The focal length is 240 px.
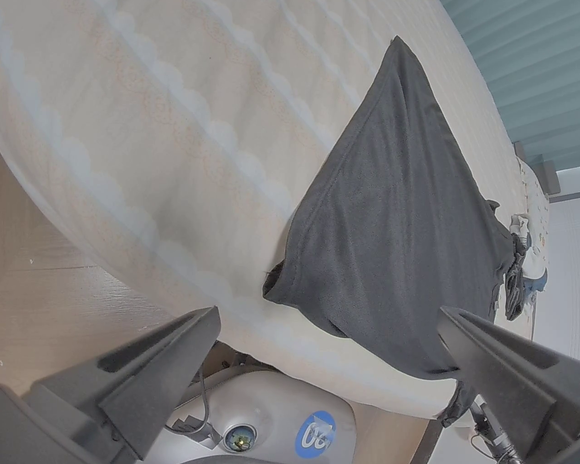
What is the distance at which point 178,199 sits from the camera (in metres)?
0.137

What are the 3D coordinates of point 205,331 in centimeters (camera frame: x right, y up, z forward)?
(-3.6, -4.1, 9.5)

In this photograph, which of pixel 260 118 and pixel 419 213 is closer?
pixel 260 118

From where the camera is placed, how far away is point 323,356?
201 millimetres

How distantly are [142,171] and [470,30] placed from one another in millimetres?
1744

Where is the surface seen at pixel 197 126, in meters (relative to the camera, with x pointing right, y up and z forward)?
(-0.062, 0.067, 0.142)

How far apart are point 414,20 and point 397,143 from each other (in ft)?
1.429

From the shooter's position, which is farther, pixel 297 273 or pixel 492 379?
pixel 297 273

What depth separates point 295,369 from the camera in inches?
7.74

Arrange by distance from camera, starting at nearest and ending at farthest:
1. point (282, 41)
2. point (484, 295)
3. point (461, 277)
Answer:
1. point (282, 41)
2. point (461, 277)
3. point (484, 295)

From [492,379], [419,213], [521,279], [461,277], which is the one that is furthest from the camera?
[521,279]

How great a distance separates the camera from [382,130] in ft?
0.783

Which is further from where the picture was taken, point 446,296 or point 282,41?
point 446,296

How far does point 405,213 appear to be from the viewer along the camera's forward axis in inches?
9.76

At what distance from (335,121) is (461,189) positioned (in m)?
0.300

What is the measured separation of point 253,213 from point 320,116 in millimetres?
114

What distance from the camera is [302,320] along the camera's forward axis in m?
0.183

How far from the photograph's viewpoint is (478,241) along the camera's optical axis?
1.249 ft

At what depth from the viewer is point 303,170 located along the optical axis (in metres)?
0.187

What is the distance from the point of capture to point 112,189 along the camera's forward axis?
0.393 feet

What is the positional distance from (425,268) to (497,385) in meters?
0.241

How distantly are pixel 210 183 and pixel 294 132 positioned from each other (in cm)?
8.2

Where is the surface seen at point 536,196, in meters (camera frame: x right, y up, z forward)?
(1.368, 0.151, 0.883)
